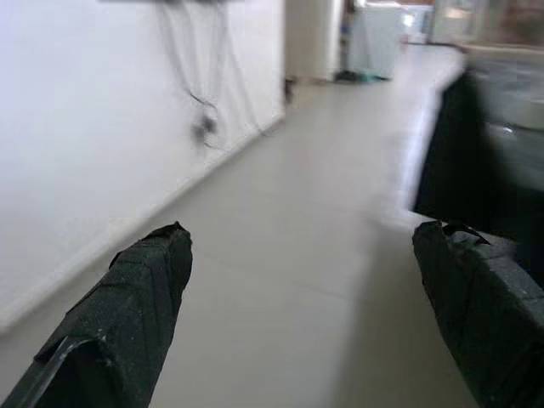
[request] Let me know the depth of the spot at pixel <175, 278>. (in inches) Round it. Answer in a sentence.
[reply] The depth is 4 inches.
[request] Ranking the spot at pixel <423, 228> and the spot at pixel <484, 271> by distance from the camera, which comes out farther? Answer in a sentence.
[reply] I'd go with the spot at pixel <423, 228>.
[request] What's the 3D distance the spot at pixel <146, 378> to the spot at pixel <431, 267>? (in inches) Round it. Tell me briefly.
[reply] approx 3 inches
[request] camera to the spot at pixel <484, 309> distance pls
(in inches) Round it. Answer in a sentence.
[reply] It's roughly 3 inches from the lens.
[request] Compare the depth of the spot at pixel <431, 267> and the spot at pixel <146, 378>; which is closer to the camera? Answer in a sentence.
[reply] The spot at pixel <146, 378> is closer.
[request] How distant is the spot at pixel <175, 278> from the spot at pixel <423, 228>? (in inches) Round it. Answer in a sentence.
[reply] I get 3 inches.
[request] Where along the depth axis is the spot at pixel <130, 320>, counting from the camera? (in inches) Round it. Tell me briefly.
[reply] Around 3 inches.
